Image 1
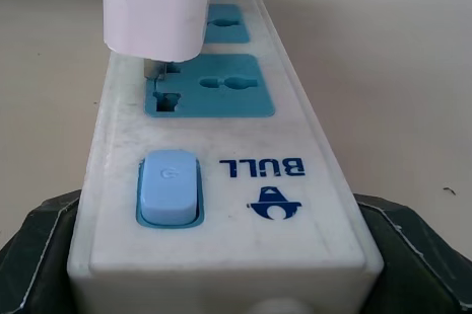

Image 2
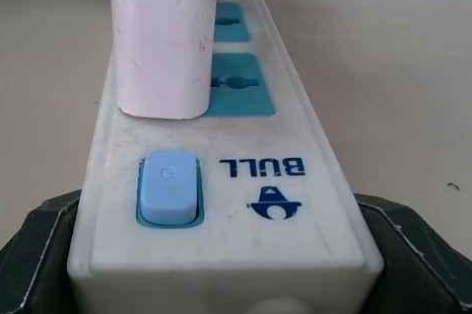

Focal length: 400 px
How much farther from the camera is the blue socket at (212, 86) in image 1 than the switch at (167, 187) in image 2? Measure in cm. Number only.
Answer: 3.4
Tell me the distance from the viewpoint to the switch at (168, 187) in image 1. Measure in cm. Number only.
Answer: 7.4
